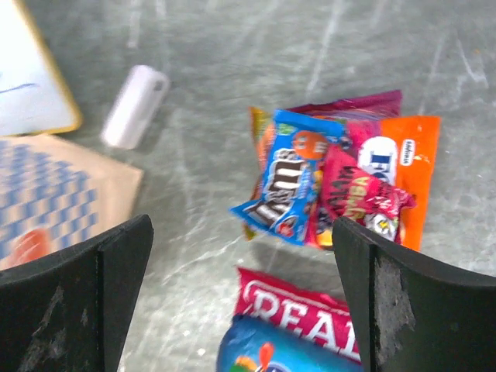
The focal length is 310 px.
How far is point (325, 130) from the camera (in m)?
0.269
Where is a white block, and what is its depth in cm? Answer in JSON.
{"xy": [136, 105], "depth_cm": 35.3}
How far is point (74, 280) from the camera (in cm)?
8.6
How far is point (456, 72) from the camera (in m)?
0.299
